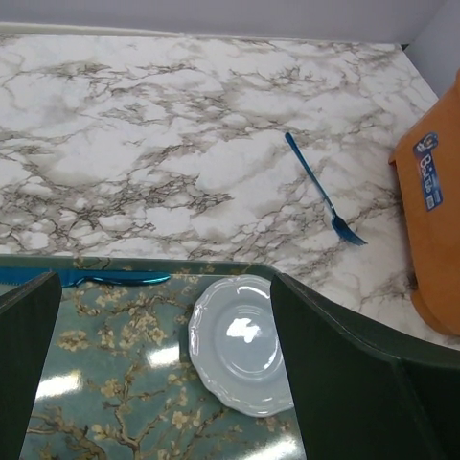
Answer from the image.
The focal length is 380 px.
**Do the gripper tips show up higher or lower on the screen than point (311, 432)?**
In the picture, the gripper tips appear higher than point (311, 432).

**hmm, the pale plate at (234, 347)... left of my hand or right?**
Going by the photo, right.

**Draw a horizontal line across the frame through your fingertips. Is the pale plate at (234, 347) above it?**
No.

